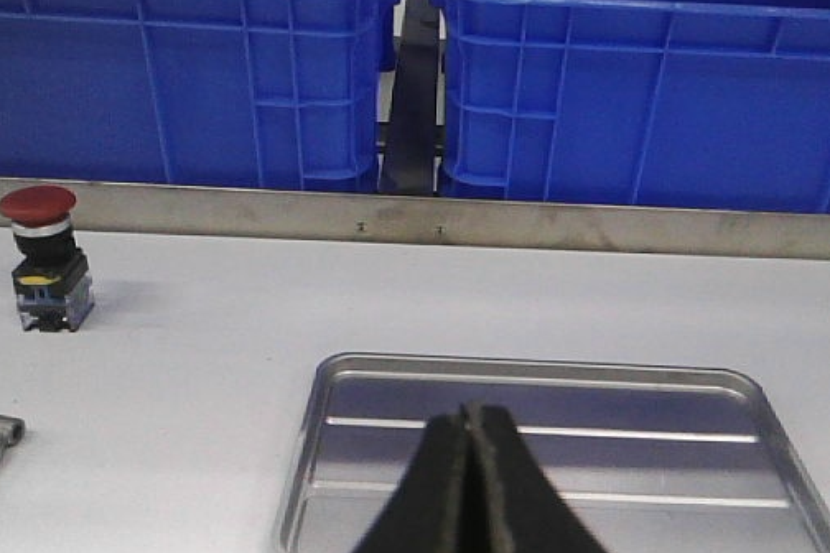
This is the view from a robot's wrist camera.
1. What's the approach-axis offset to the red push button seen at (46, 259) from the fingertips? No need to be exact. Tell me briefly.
Around 32 cm forward.
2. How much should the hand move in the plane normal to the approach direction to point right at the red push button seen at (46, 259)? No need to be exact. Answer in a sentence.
The gripper should go 23 cm to the left and 9 cm down.
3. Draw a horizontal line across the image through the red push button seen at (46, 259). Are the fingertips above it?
No.
